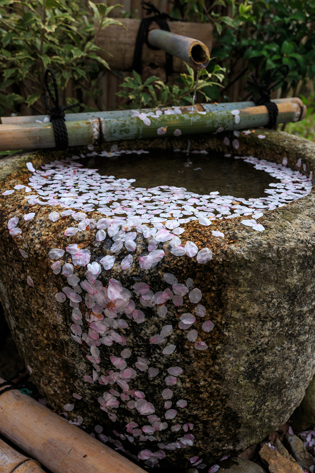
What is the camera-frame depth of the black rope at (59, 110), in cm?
99.1
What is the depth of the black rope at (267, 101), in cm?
115.6
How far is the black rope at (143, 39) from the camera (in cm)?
122.1
